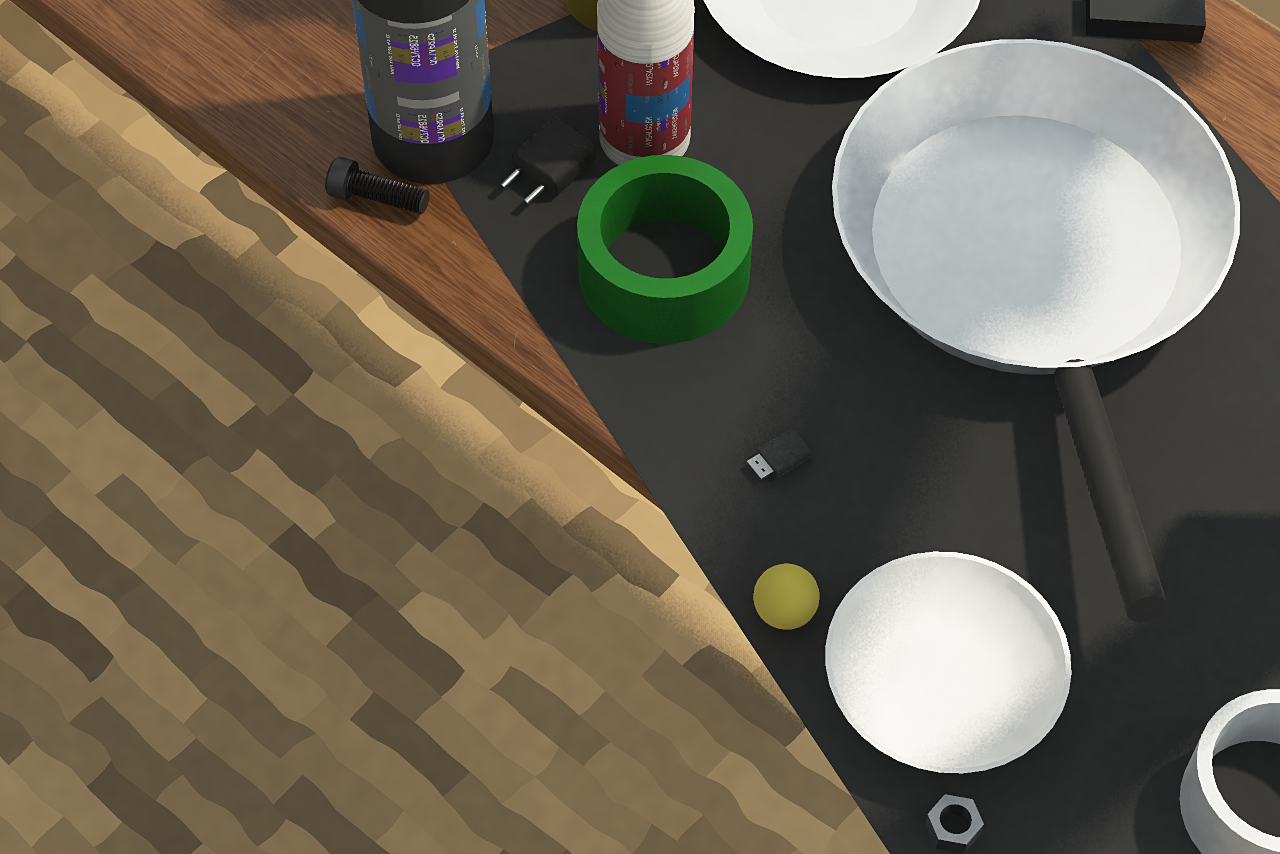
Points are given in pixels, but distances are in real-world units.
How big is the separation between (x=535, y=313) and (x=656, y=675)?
80.3 centimetres

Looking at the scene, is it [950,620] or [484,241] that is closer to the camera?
[950,620]

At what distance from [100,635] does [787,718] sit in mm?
618

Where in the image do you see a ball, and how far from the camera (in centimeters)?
[786, 596], 136.4 centimeters

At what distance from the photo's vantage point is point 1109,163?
1.554 meters

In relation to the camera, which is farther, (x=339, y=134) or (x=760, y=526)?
(x=339, y=134)

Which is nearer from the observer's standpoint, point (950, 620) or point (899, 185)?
point (950, 620)

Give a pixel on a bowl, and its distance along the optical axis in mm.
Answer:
(948,662), 1377 mm

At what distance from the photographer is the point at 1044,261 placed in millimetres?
1516

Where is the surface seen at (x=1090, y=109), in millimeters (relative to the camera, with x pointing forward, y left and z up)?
(1562, -278, 196)

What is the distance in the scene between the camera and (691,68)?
150.4cm

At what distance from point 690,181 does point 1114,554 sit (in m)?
0.344

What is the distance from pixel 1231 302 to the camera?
4.941 ft

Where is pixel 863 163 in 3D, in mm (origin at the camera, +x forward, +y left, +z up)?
(1527, -135, 159)

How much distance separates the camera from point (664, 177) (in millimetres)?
1499

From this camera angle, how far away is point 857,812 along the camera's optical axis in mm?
2178

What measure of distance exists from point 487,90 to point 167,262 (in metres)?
1.029

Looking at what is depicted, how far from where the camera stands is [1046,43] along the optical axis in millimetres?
1551

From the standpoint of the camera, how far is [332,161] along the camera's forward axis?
1.531m
